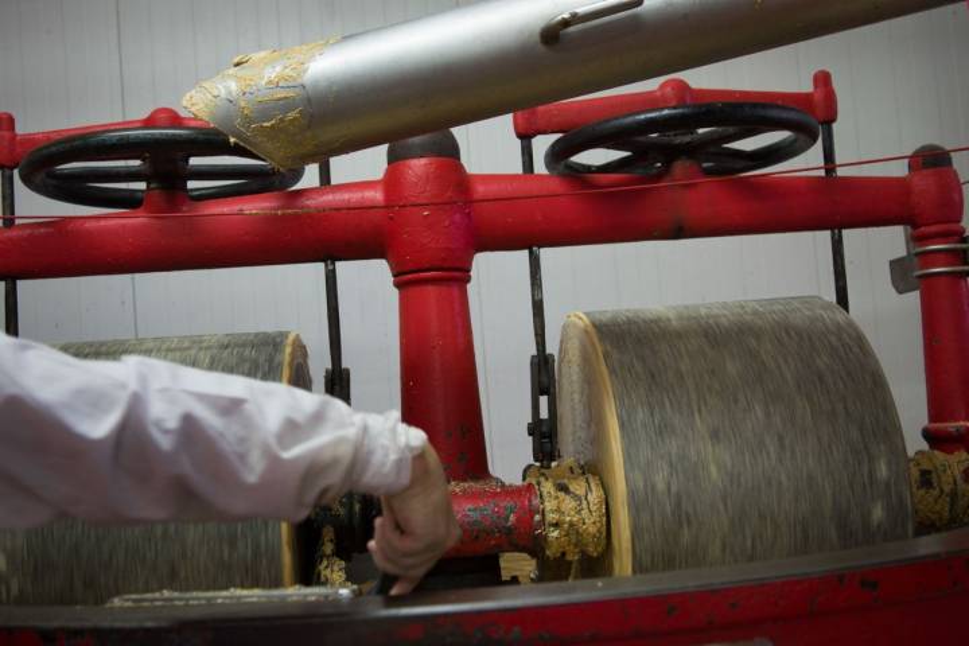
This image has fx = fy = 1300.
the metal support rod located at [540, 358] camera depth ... 2.31 m
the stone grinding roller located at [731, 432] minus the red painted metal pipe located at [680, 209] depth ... -0.33 m
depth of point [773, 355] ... 1.91 m
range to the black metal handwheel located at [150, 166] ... 2.12 m
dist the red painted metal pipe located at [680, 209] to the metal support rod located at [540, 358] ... 0.37 m
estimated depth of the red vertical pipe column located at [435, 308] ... 2.06 m
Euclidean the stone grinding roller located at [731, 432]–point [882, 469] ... 0.23 m
